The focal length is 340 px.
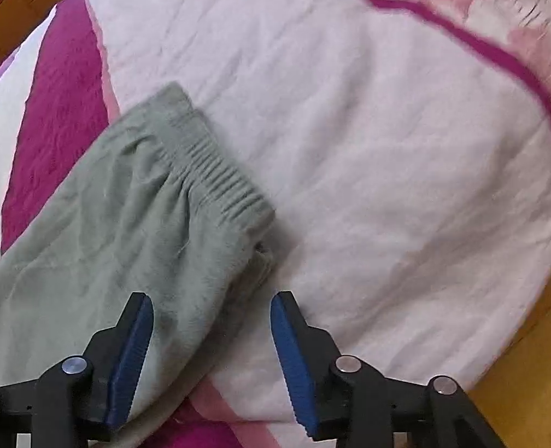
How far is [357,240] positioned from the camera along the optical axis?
5.17 inches

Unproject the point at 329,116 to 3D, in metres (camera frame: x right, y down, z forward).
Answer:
(0.027, -0.051, 0.155)

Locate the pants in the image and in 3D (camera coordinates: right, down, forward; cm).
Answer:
(114,252), at (-8.5, 1.6, 16.4)

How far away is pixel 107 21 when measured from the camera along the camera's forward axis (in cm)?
38.7

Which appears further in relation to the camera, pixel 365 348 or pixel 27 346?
pixel 27 346

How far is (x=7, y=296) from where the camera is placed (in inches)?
7.49

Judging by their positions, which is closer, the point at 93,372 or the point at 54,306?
the point at 93,372

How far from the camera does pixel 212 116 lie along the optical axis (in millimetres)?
185

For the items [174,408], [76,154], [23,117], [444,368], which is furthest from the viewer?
[23,117]

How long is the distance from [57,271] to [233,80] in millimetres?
164

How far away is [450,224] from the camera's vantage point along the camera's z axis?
122 mm

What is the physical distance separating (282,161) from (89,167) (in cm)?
12.7

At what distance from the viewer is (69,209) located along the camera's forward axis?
189mm

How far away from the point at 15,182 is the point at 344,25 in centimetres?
37.0

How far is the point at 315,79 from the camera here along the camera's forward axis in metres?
0.166

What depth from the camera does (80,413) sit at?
58mm

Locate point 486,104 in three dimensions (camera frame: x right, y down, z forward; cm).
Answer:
(10.0, -5.2, 12.6)

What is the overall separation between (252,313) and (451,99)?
13.1 cm
